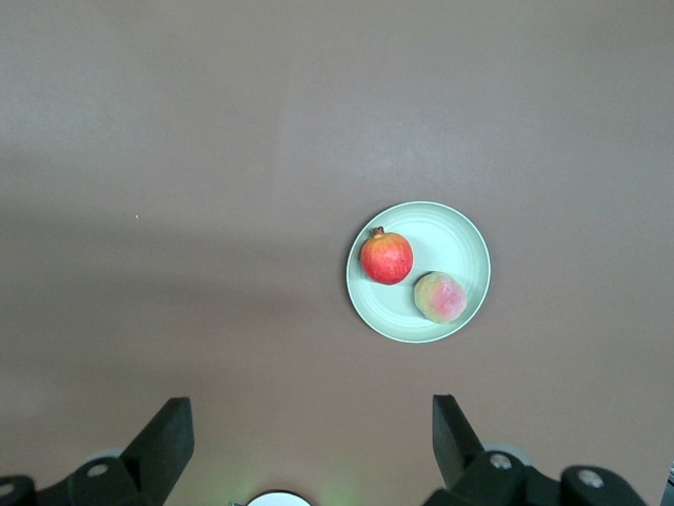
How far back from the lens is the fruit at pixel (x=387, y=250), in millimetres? Approx. 575mm.
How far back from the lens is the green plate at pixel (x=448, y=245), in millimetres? Approx. 645mm.
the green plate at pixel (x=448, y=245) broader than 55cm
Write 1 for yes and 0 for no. 0
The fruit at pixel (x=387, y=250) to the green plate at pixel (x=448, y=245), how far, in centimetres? Approx. 13cm.
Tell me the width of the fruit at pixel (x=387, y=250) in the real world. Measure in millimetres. Approx. 74mm.
